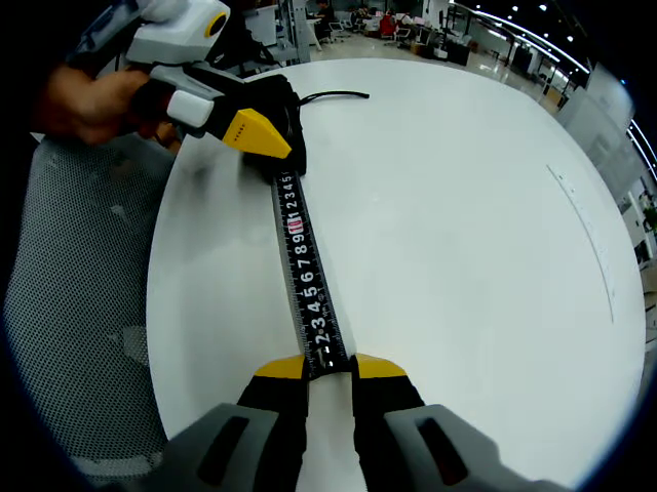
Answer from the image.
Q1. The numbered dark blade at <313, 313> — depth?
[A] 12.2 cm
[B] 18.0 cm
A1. [A] 12.2 cm

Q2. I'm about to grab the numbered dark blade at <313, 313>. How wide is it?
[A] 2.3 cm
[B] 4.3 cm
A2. [A] 2.3 cm

